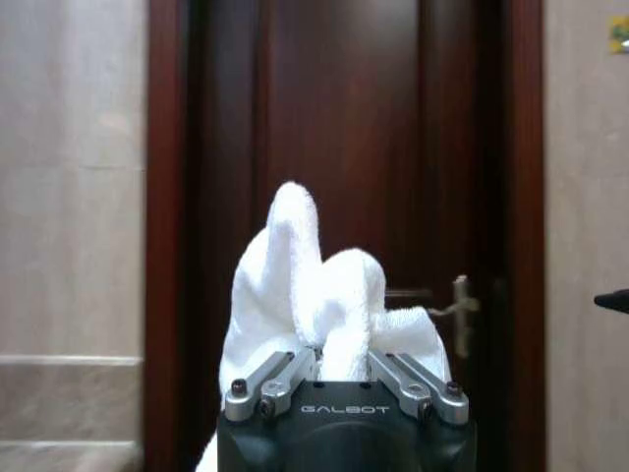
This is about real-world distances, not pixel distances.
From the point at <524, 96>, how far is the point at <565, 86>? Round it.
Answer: 11 cm.
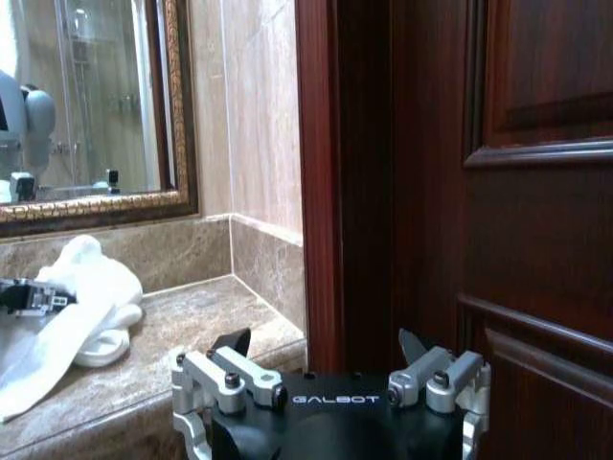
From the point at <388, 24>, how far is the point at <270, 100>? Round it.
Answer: 24 cm.
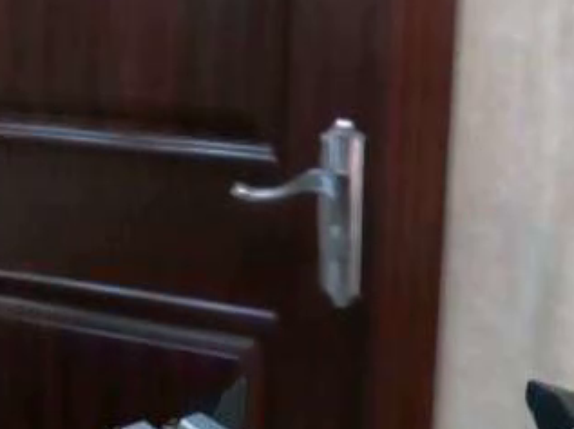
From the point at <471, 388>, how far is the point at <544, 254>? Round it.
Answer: 11 cm.
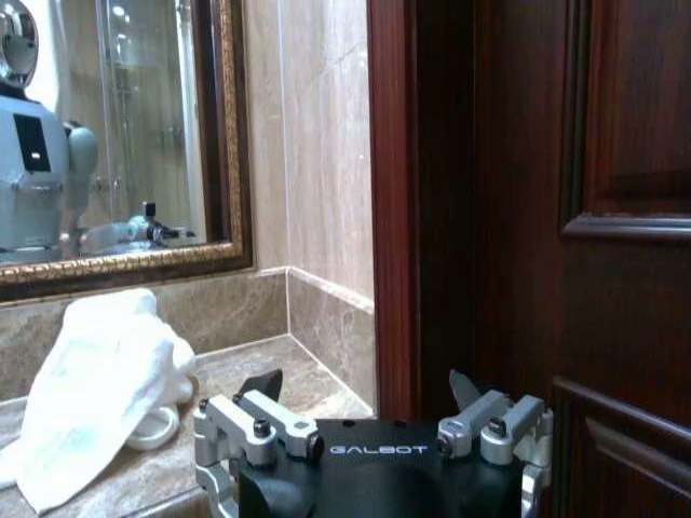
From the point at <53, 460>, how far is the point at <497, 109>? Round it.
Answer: 62 cm.
